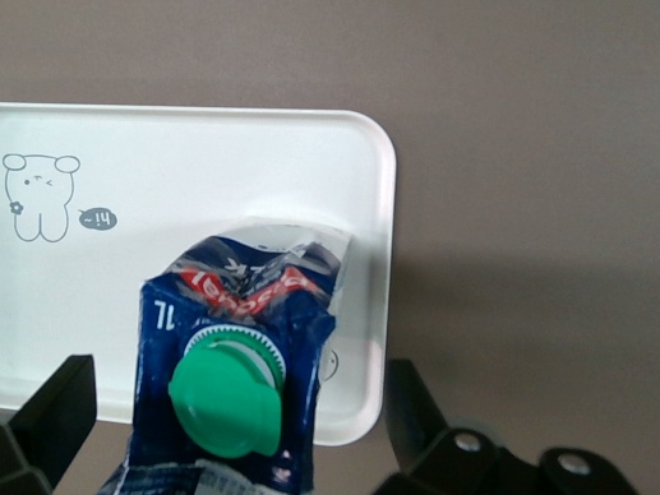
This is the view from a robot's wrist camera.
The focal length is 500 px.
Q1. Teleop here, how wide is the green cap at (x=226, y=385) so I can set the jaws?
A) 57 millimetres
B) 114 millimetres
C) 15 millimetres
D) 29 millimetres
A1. D

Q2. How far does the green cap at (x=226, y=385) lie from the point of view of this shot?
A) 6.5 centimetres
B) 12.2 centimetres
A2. B

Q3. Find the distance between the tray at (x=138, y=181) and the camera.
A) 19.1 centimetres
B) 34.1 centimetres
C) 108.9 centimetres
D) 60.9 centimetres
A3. B

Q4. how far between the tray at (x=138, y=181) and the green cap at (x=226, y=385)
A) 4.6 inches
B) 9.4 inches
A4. B

